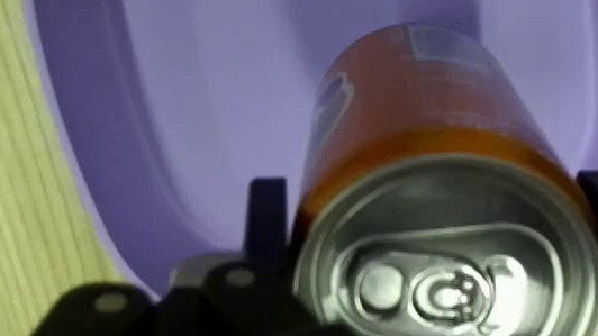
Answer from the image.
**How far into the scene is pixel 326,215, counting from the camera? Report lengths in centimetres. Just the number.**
14.8

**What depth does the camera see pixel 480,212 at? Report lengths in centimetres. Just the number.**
14.5

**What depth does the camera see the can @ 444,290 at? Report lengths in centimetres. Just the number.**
14.9

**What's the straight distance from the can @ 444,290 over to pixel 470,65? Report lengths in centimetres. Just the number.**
6.0

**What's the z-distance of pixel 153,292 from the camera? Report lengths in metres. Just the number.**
0.276

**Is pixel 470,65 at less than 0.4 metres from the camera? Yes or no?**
Yes

